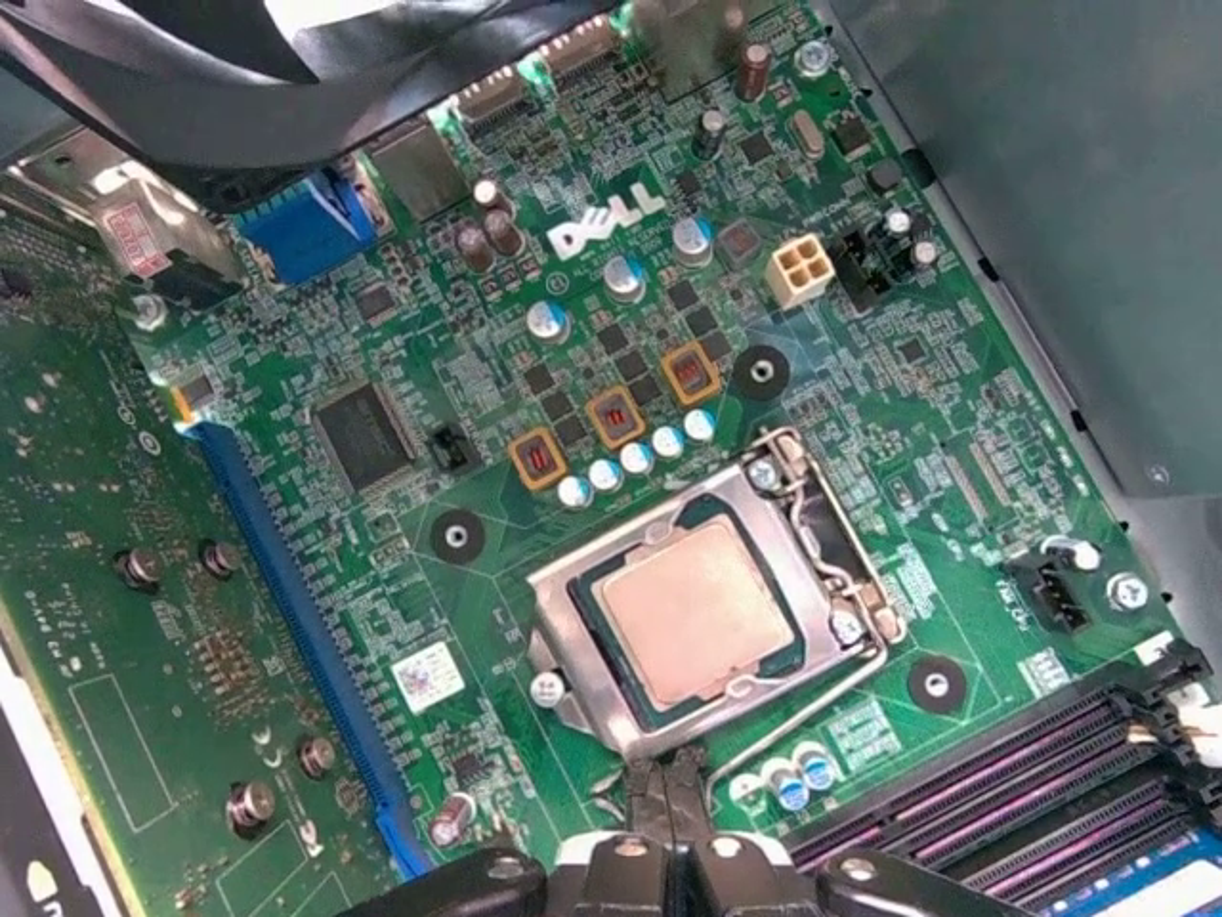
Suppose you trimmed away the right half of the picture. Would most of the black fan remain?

yes

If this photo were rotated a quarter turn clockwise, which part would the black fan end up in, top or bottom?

top

